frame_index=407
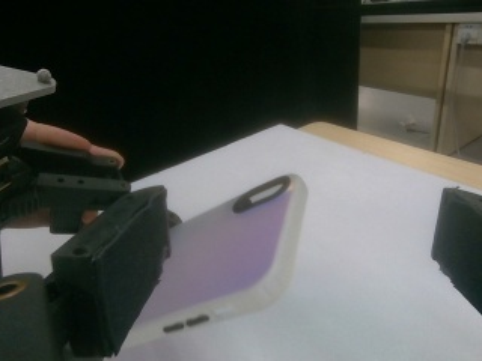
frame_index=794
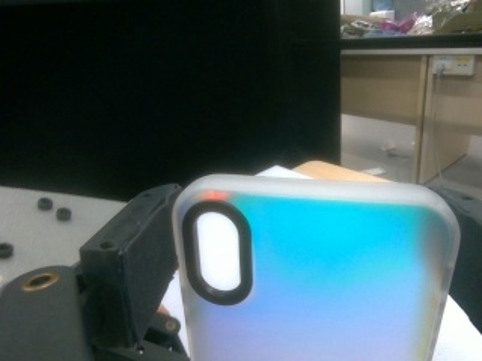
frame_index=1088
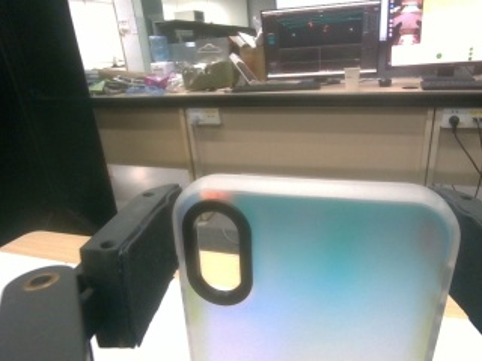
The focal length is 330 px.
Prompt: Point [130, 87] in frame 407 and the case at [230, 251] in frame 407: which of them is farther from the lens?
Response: point [130, 87] in frame 407

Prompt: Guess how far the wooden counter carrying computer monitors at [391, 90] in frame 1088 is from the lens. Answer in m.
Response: 1.111m

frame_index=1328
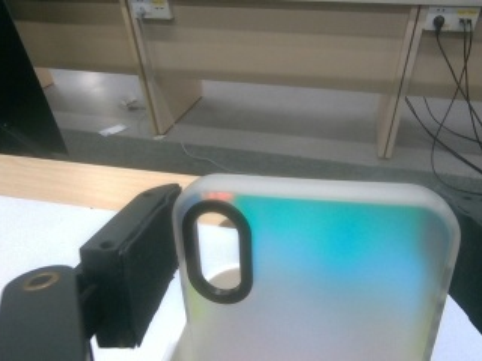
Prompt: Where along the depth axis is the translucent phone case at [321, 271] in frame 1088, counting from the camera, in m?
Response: 0.073m

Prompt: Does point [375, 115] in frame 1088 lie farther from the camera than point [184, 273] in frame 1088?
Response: yep

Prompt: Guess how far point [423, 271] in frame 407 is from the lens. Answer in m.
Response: 0.263m

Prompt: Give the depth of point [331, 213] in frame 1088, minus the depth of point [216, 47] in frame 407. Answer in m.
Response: -1.161m

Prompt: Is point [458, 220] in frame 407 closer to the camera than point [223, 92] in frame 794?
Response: yep

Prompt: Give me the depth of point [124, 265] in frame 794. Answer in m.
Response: 0.071m

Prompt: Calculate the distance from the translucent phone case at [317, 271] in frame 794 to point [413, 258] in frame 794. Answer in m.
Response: 0.022m

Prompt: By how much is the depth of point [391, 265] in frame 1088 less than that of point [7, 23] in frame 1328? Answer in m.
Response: 1.069m

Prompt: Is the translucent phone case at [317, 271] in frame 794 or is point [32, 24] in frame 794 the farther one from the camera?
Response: point [32, 24] in frame 794

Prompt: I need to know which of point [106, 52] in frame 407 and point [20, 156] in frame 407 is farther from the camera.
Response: point [106, 52] in frame 407

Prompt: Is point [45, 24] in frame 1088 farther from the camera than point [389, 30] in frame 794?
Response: nope

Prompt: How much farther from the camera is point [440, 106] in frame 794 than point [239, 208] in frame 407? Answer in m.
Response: 1.291m

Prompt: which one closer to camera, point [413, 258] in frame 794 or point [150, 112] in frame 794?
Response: point [413, 258] in frame 794

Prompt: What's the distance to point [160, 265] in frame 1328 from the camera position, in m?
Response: 0.085m

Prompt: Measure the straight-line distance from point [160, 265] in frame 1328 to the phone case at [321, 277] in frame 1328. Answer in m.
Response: 0.040m

